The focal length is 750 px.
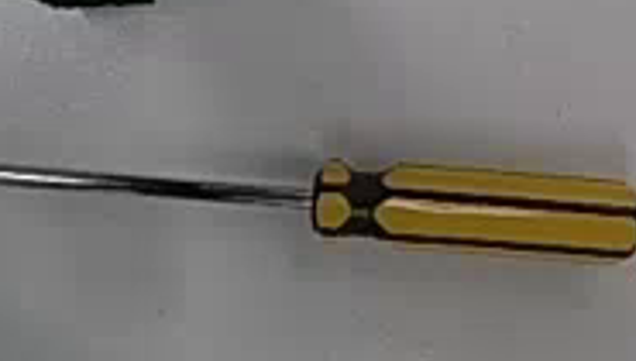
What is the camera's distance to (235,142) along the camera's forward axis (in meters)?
0.195

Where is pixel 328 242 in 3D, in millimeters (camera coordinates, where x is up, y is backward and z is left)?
(-16, -196, -3)

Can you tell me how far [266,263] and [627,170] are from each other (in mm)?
97

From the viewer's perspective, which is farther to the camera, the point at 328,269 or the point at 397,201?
the point at 328,269

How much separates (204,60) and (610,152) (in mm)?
106

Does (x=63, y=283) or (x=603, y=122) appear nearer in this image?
(x=603, y=122)

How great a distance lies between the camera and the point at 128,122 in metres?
0.197

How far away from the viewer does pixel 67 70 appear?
7.75 inches

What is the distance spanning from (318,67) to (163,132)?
0.140ft

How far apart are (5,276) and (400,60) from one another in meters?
0.118

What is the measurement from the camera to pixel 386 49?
0.615 ft

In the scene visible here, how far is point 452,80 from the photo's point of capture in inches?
7.35

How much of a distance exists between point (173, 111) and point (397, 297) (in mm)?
75

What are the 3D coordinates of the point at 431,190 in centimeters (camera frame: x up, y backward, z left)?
(-0.2, -17.3, -2.7)

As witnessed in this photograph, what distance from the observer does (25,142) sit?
0.201 meters

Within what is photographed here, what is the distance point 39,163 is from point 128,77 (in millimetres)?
32

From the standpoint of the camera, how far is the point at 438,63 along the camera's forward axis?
0.187m

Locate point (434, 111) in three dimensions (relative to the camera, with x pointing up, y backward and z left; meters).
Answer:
(0.018, -0.188, -0.030)

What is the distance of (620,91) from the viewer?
0.598ft

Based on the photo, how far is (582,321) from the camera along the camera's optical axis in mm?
192
